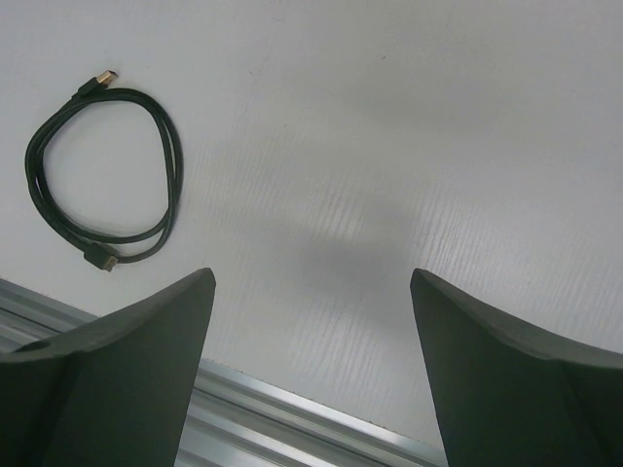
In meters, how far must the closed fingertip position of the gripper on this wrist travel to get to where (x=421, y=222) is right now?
0.147

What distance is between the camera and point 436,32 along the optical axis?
0.868ft

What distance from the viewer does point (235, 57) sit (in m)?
0.289

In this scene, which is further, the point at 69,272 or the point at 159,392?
the point at 69,272

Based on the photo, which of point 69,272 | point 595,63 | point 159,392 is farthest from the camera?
point 69,272

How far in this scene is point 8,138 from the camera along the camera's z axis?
1.059 feet

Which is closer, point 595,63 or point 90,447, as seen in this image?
point 90,447

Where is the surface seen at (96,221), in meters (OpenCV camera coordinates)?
(-0.179, -0.014, 0.312)

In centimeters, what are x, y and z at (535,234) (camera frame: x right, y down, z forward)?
(15.3, -0.2, 25.8)

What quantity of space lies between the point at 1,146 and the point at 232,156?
0.209m

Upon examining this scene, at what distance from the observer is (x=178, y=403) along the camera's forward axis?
0.376 feet

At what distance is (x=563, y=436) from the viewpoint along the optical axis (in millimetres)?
62

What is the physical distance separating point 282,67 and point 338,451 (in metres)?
0.295

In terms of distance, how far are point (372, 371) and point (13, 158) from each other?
1.139 feet

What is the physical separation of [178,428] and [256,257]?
0.597 ft

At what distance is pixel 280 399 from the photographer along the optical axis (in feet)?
0.967

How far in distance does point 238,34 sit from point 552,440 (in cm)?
30.9

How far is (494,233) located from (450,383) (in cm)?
18.2

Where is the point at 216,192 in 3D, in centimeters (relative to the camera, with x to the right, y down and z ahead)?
(-7.5, -3.6, 29.5)

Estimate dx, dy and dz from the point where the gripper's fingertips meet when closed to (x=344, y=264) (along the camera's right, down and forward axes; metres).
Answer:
(0.025, 0.001, 0.131)

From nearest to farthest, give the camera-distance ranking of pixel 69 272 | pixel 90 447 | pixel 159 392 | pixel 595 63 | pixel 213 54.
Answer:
1. pixel 90 447
2. pixel 159 392
3. pixel 595 63
4. pixel 213 54
5. pixel 69 272

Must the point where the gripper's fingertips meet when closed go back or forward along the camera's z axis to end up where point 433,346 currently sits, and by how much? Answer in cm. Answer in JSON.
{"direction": "back", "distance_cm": 2.6}

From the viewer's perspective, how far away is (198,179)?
0.973 ft

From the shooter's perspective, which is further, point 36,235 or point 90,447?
point 36,235

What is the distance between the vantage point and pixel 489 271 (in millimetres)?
264

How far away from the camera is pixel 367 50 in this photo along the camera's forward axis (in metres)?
0.273

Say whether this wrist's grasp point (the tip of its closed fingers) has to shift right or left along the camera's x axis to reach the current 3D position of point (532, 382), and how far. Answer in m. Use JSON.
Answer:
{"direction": "right", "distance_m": 0.041}
